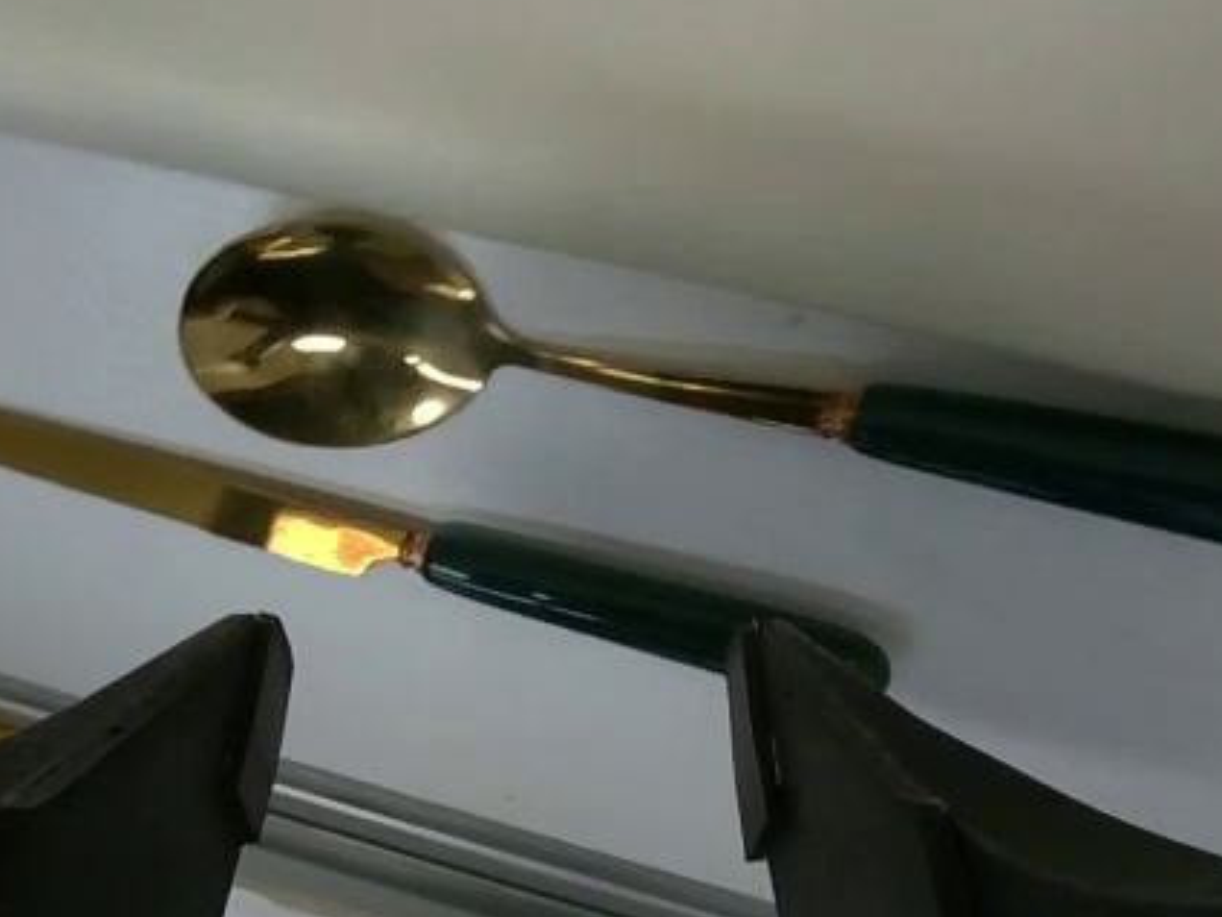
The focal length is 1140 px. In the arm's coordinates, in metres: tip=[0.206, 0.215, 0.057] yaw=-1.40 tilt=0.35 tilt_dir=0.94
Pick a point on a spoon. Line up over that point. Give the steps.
Spoon: at (811, 413)
Where the gripper would land: (581, 459)
Gap right in the picture ≈ 0.034 m
Gap up in the picture ≈ 0.016 m
Picture right, in the arm's axes = (cos(yaw), sin(yaw)) = (cos(-1.40), sin(-1.40)) = (0.170, -0.985)
Picture up, in the arm's axes = (-sin(yaw), cos(yaw)) = (0.985, 0.170)
Move = gap right * picture right + gap up * picture up = 0.034 * (0.170, -0.985) + 0.016 * (0.985, 0.170) = (0.022, -0.031) m
New position = tip + move = (0.206, 0.215) + (0.022, -0.031) = (0.228, 0.184) m
Distance to move = sqrt(0.022^2 + (-0.031)^2) = 0.038 m
Lined up before the move (within 0.02 m)? 0.038 >= 0.02, so no
